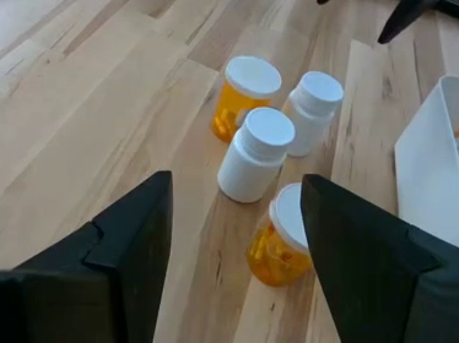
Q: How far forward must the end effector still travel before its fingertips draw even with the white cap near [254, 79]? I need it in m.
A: 0.212 meters
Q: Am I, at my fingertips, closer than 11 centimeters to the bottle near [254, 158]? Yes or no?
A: no
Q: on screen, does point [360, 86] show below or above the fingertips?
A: above
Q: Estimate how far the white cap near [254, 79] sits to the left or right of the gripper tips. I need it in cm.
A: 2.7 centimeters to the right
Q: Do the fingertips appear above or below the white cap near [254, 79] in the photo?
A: below
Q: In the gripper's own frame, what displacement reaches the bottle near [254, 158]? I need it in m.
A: 0.022 meters to the right, then 0.060 meters down, then 0.155 meters forward
